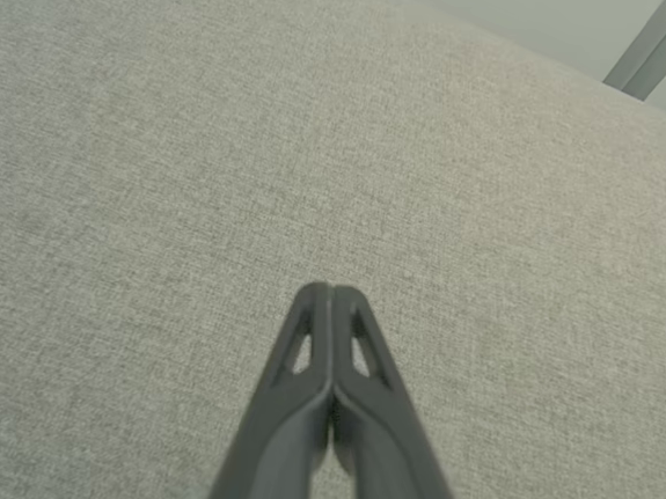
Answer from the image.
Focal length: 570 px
<question>Which is at less depth: pixel (255, 88) or pixel (418, 66)?</question>
<answer>pixel (255, 88)</answer>
<question>Let me know the depth of pixel (216, 89). (Unit: cm)</question>
<answer>25.0 centimeters</answer>
<question>Less than 30 centimeters between the lens and pixel (224, 364)? (yes/no)</question>
<answer>yes</answer>
